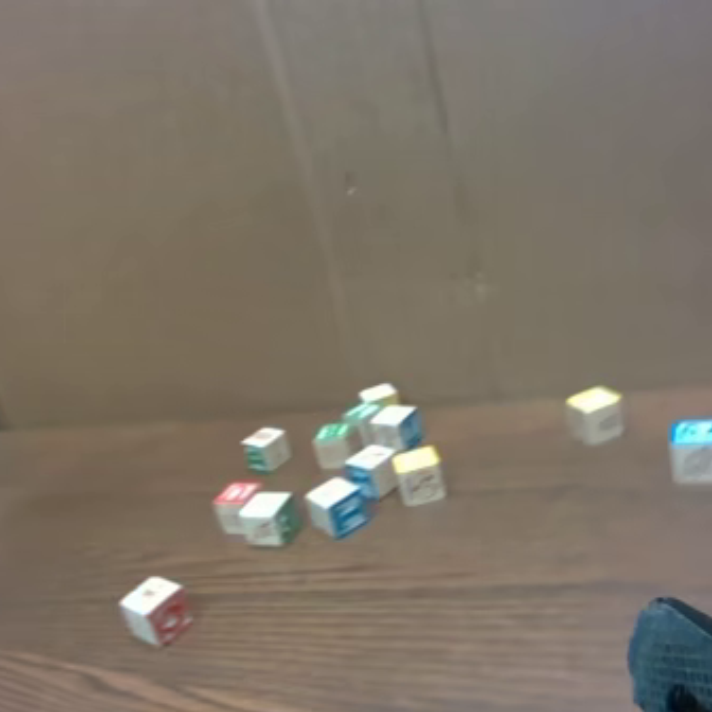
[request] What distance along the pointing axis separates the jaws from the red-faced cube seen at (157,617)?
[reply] 26.1 cm
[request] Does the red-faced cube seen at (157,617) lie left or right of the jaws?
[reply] left
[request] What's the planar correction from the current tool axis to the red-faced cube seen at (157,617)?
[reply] left 9.6 cm and down 24.8 cm
